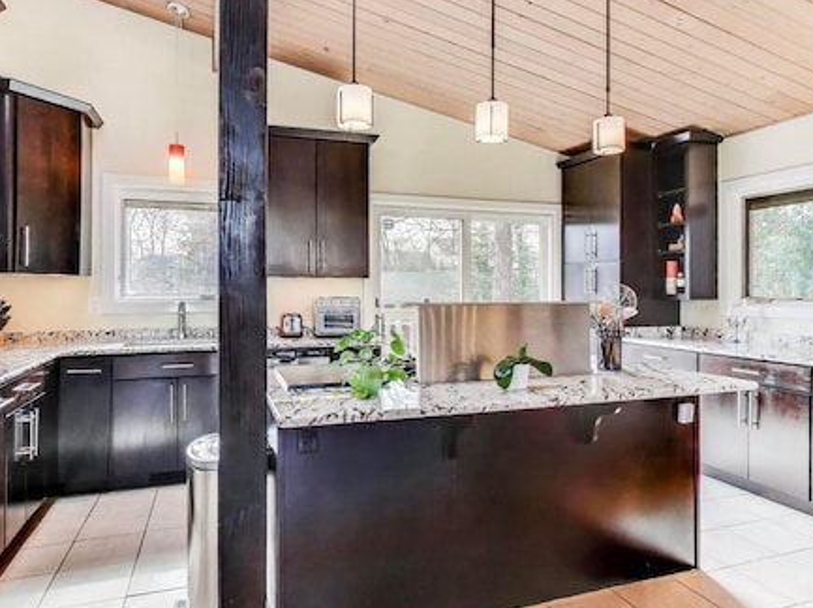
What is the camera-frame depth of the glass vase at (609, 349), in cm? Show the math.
Edges: (608, 327), (608, 370)
Real span across the line of sight ≈ 21.1 cm
Span in the image = 370 - 327 = 43 px
Focal length ≈ 580 px
Distance = focal length × real span / span in the image = 580 × 21.1 / 43 = 284.6 cm
